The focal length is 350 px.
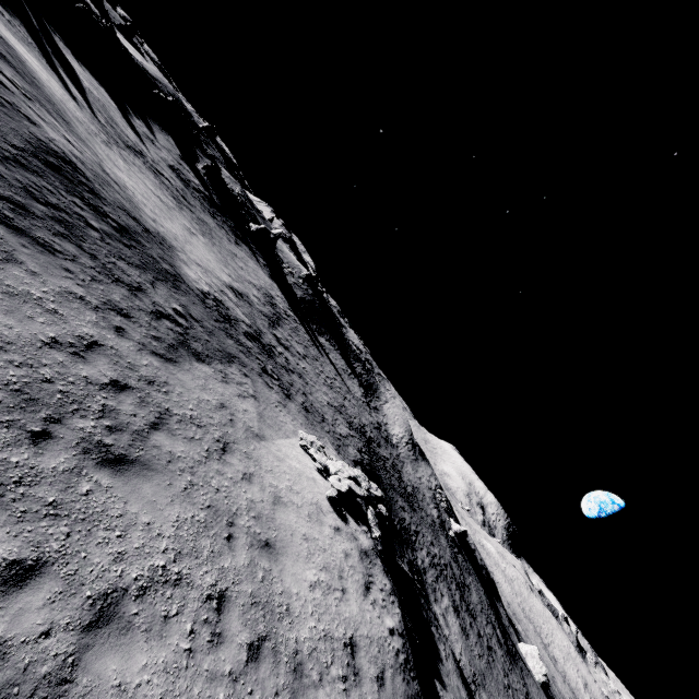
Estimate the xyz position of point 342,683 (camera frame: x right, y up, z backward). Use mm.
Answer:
(-150, -7071, -7406)

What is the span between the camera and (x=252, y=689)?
5.72 m

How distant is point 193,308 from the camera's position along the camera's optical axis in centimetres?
1435

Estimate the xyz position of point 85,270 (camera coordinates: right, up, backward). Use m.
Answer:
(-6.90, 2.07, -9.14)

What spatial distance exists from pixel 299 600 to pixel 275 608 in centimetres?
90

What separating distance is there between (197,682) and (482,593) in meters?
62.9

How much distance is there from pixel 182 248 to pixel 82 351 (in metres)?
14.1

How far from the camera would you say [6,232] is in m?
7.40

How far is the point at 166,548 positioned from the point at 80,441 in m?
2.35

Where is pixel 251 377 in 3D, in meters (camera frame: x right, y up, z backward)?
(-4.45, -1.27, -15.92)

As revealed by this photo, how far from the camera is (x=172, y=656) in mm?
4938

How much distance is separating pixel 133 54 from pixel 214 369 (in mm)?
60540

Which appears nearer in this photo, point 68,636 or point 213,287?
point 68,636

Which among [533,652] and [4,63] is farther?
[533,652]

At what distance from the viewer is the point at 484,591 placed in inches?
2188

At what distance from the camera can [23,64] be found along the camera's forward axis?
13.0m

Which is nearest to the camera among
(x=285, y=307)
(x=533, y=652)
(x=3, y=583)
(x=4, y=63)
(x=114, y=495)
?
(x=3, y=583)

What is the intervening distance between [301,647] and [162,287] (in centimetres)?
1164

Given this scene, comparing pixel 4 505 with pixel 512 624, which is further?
pixel 512 624

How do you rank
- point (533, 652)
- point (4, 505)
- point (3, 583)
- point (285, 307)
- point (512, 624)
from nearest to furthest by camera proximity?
point (3, 583) < point (4, 505) < point (285, 307) < point (533, 652) < point (512, 624)

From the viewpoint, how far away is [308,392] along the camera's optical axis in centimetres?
2920

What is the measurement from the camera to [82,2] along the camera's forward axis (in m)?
36.3

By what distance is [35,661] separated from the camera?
3727mm
